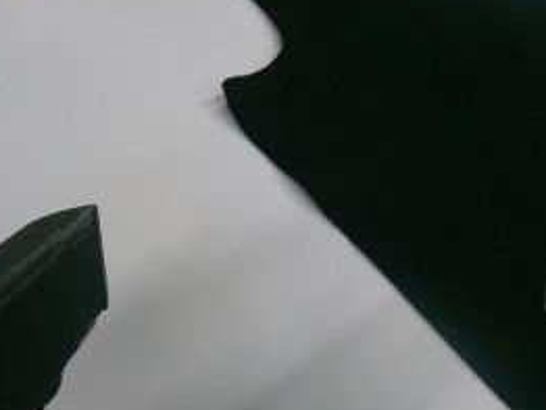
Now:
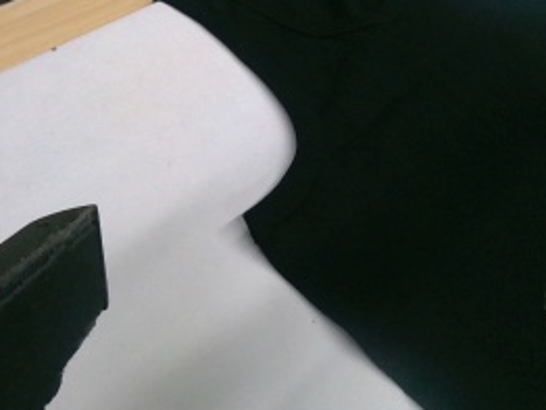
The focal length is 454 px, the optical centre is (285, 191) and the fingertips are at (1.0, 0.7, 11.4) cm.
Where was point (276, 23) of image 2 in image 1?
out of view
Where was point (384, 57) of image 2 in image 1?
[374, 1]
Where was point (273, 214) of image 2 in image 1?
[252, 92]
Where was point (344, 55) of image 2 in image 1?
out of view
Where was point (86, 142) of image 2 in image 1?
[98, 30]
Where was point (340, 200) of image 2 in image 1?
[315, 91]
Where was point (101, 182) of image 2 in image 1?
[105, 58]
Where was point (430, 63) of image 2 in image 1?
[416, 11]
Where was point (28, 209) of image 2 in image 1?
[37, 71]
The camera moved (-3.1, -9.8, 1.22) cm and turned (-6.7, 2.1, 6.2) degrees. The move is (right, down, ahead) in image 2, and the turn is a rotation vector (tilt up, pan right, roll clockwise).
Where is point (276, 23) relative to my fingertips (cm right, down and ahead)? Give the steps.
Match in image 1: out of view, so can't triangulate
Estimated depth ≈ 33.2 cm
Right of the camera = (x − centre x) × depth / focal length = (276 − 285) × 33.2 / 454 = -0.7 cm
Down from the camera = (y − centre y) × depth / focal length = (23 − 191) × 33.2 / 454 = -12.3 cm
From the fingertips = (right, down, depth) − fingertips = (-0.7, -12.3, 33.2) − (1.0, 0.7, 11.4) = (-1.7, -13.0, 21.8) cm
If I closed now, would that point be between the fingertips? no
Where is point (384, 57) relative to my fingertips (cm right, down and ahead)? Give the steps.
Match in image 1: (374, 1)
Lens distortion: small
Corrected for the turn = (374, 1) rotated by (6.7, -2.1, -6.2) degrees = (337, -72)
Disparity in y = -72 − 57 = -129 px
Pixels from centre = -72 − 191 = -263 px
Depth = (focal length × move down − pixels from centre × move ahead) / disparity = (454 × (-9.8) − (-263) × 1.22) / (-129) = (-4449.2 − (-320.86)) / (-129) = -4128.34 / (-129) = 32.0 cm
Right of the camera ≈ 7.0 cm
Down from the camera ≈ -9.6 cm
From the fingertips = (right, down, depth) − fingertips = (7.0, -9.6, 32.0) − (1.0, 0.7, 11.4) = (6.0, -10.3, 20.6) cm
If I closed now, would that point be between the fingertips? no
